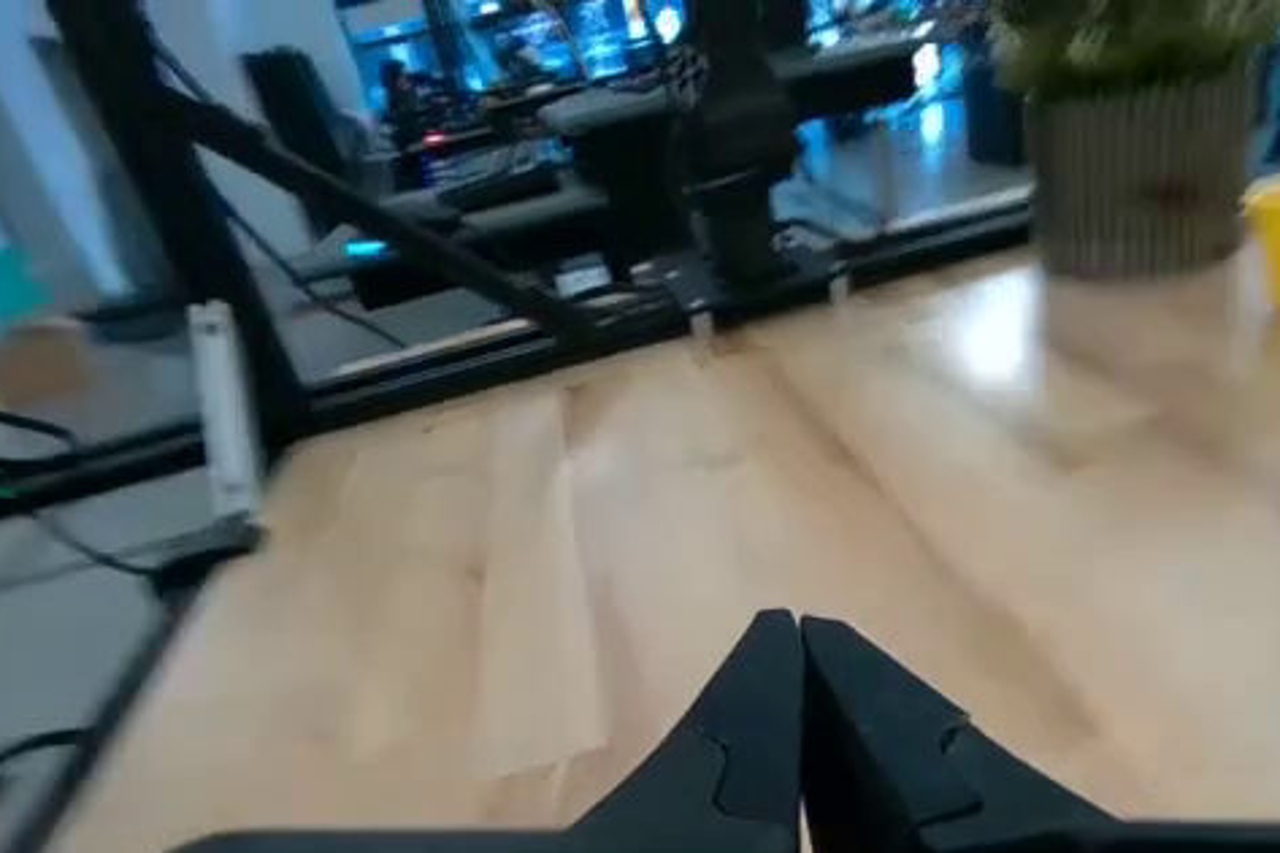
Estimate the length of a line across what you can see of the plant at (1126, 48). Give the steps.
Actual size ≈ 14.0 cm
Endpoints: (999, 48), (1254, 48)
Size in the image = 1254 - 999 = 255 px
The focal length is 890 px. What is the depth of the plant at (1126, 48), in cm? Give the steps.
Depth = focal length · actual size / size in the image = 890 · 14.0 / 255 = 48.9 cm
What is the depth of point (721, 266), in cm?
65.7
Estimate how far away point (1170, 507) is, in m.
0.339
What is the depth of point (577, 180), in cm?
98.5
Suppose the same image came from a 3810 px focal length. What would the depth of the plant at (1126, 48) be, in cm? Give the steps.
Depth = focal length · actual size / size in the image = 3810 · 14.0 / 255 = 209.2 cm
